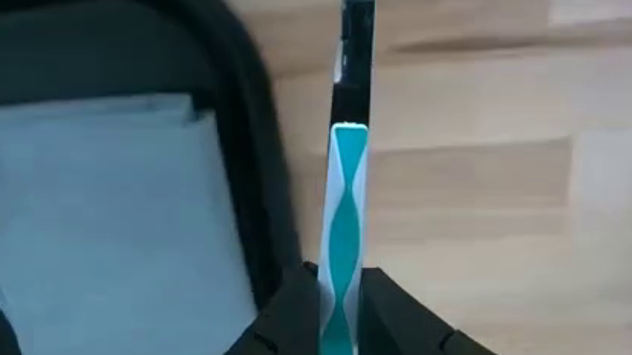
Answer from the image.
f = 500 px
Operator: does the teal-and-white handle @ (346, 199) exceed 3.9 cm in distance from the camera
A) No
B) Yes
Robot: B) Yes
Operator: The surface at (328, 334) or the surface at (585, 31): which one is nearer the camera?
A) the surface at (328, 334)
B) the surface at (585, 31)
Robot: A) the surface at (328, 334)
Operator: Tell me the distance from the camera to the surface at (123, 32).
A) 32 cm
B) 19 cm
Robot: B) 19 cm
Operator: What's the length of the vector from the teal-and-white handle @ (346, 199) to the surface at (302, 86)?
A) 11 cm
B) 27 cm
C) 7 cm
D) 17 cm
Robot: A) 11 cm
